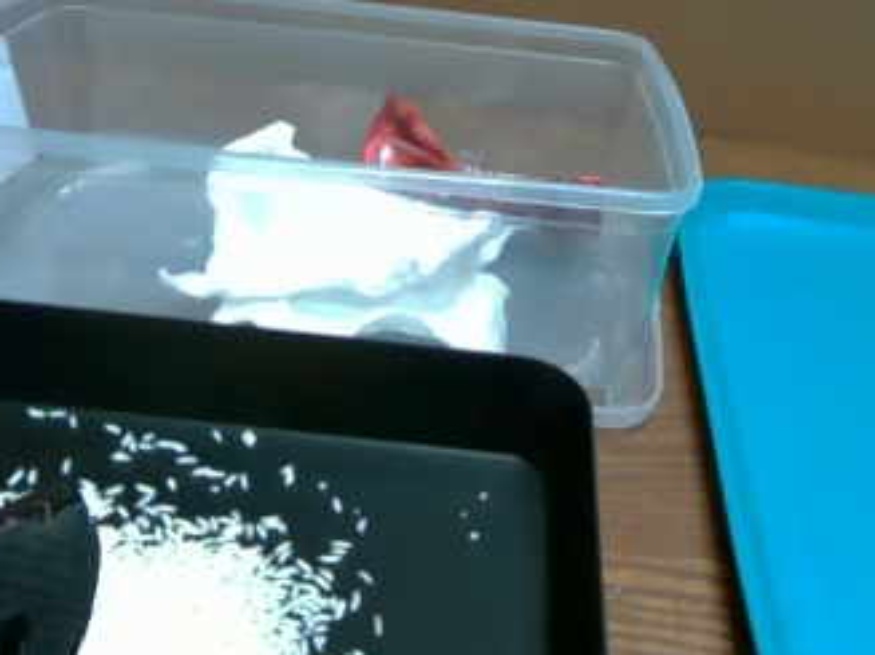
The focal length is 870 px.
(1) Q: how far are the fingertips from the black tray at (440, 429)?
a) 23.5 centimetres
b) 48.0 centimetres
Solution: a
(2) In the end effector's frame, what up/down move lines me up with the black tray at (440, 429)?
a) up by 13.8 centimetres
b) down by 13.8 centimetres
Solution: b
